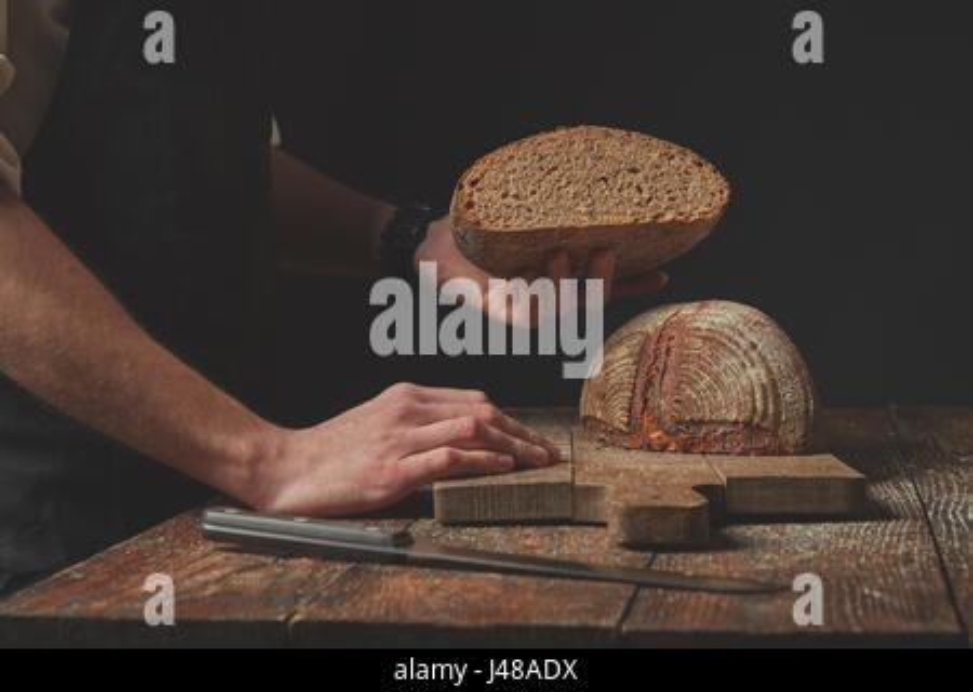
In real life, the knife at <444, 556> is about 29.7 cm long.
Measured along its longest side, the half loaf of bread at <587, 202> is about 18.0 cm.
In the depth comparison of the knife at <444, 556> and the black wristwatch at <405, 238>, the closer one is the knife.
The scene depth at the half loaf of bread at <587, 202> is 107.0 cm.
